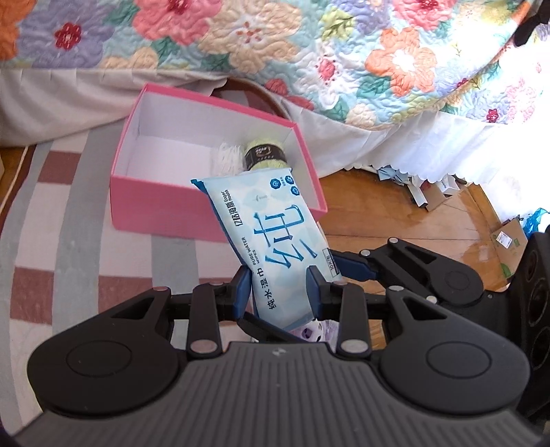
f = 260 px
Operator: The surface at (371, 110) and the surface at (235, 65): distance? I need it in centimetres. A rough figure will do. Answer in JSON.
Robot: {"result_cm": 28}
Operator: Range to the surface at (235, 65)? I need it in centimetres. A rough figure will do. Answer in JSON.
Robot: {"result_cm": 39}
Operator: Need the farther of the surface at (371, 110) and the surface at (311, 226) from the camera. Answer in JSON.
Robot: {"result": "surface at (371, 110)"}
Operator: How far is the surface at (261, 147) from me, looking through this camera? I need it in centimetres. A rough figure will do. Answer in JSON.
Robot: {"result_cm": 44}
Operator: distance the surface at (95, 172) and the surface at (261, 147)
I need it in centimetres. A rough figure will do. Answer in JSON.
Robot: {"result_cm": 29}
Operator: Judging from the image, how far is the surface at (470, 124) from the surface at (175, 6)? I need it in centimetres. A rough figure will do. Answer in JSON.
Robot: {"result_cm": 73}
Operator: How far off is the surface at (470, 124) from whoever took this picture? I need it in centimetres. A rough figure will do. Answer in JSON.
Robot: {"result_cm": 52}
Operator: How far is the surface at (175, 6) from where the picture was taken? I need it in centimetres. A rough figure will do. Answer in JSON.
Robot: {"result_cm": 29}
